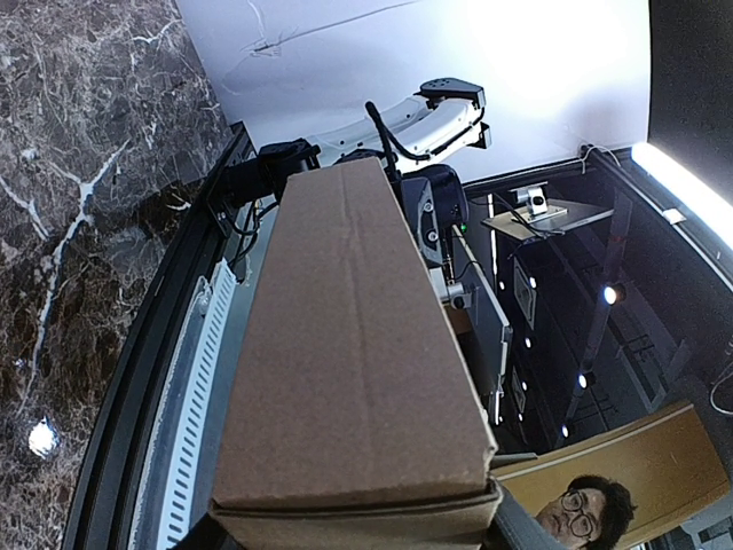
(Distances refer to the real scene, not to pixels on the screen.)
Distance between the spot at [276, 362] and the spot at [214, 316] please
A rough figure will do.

The vector from the spot at [276, 362] to the spot at [214, 316] has a length of 0.39m.

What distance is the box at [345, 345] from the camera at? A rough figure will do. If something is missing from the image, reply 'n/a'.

Looking through the camera, the box at [345, 345] is about 0.09m away.

